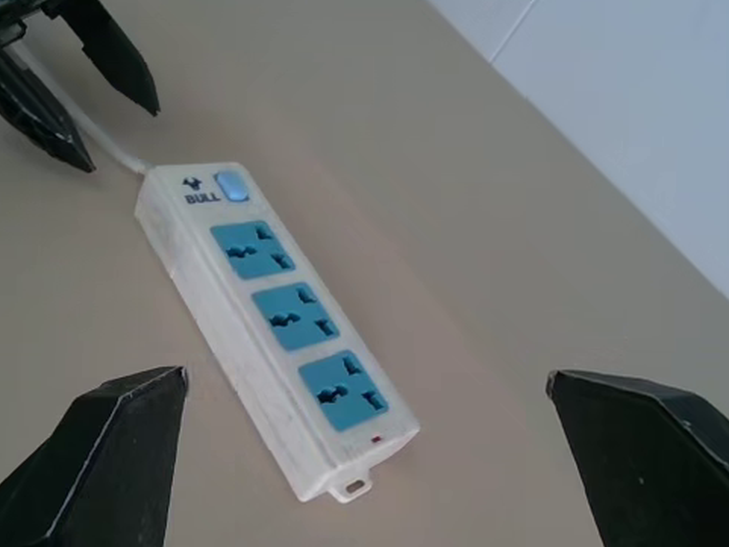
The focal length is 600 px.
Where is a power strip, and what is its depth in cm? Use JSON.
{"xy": [329, 415], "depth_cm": 27.5}
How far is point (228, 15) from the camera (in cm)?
52.9
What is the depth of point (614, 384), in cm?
8.6
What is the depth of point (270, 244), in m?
0.322
